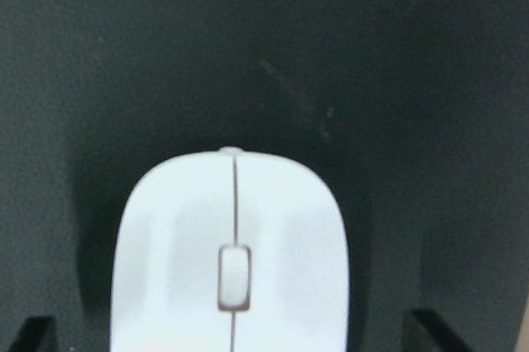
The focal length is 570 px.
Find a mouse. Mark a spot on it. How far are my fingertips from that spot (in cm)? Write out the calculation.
Where the fingertips would meet: pixel (226, 327), depth: about 16.0 cm
Mouse: pixel (229, 279), depth: about 13.2 cm
Ahead = object depth - fingertip depth = 13.2 - 16.0 = -2.8 cm
Right of the fingertips: about -0.2 cm
Down from the fingertips: about -2.1 cm
Distance = sqrt(ahead^2 + right^2 + down^2) = sqrt((-2.8)^2 + (-0.2)^2 + (-2.1)^2) = 3.5 cm
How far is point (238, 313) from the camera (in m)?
0.133
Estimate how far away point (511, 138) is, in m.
0.148
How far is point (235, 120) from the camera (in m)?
0.144
